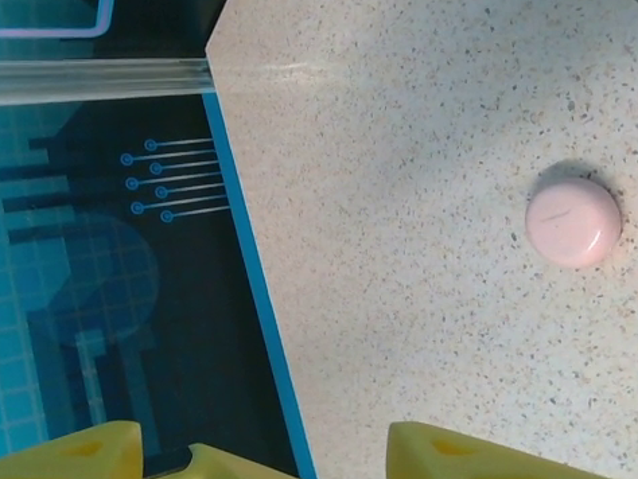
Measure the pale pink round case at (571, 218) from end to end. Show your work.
Physical size ≈ 4.6 cm
Endpoints: (559, 183), (589, 266)
Apparent size = √((589 − 559)² + (266 − 183)²) = 88 px
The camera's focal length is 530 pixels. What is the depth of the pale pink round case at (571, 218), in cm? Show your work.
Depth = focal length × physical size ÷ apparent size = 530 × 4.6 ÷ 88 = 27.7 cm
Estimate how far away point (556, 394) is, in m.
0.324
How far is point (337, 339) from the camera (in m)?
0.553
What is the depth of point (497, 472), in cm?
7.0
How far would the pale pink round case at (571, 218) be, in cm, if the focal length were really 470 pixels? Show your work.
Depth = focal length × physical size ÷ apparent size = 470 × 4.6 ÷ 88 = 24.6 cm
